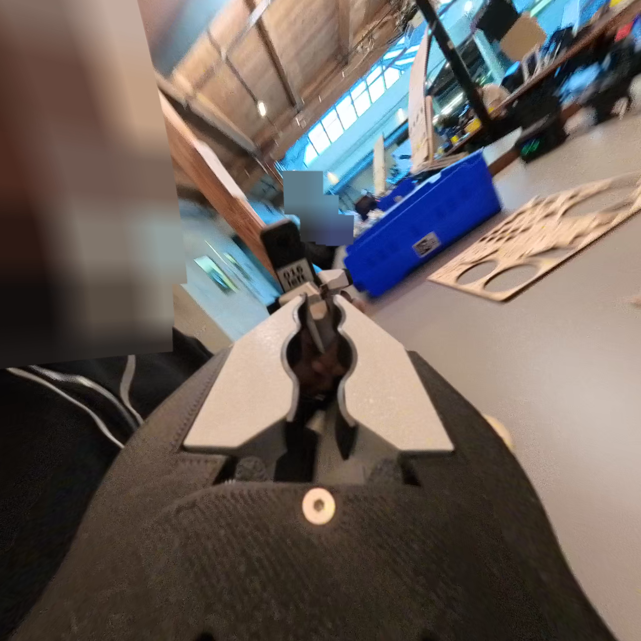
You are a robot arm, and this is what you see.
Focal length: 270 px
Along the optical axis, what's the offset from the spot at pixel <522, 118> to the spot at pixel <209, 348>? Answer: Something like 3.63m.
Along the optical axis, what's the offset from the spot at pixel <639, 98> to the spot at pixel <303, 64>? Answer: Something like 4.22m.
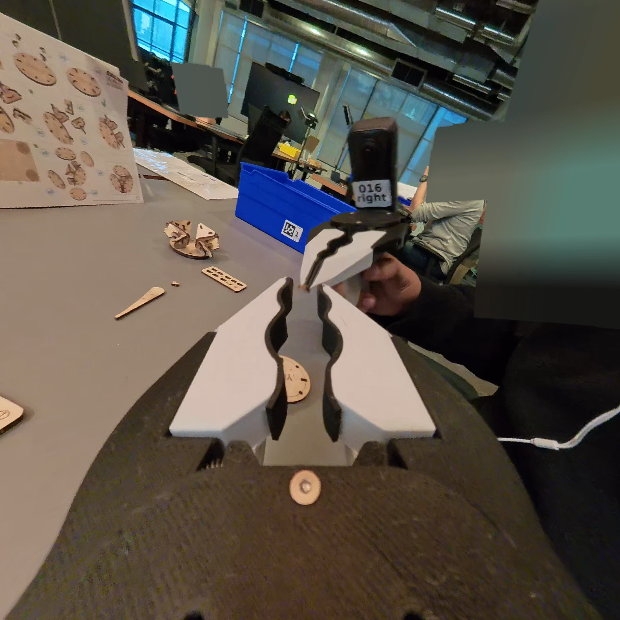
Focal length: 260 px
Along the optical axis, what's the offset from the spot at pixel <233, 411> to the spot at pixel <514, 435>? Answer: Something like 0.15m.
Along the optical axis, what's the offset from the spot at pixel <252, 330> to the spot at pixel <463, 32>? Answer: Something like 3.21m.
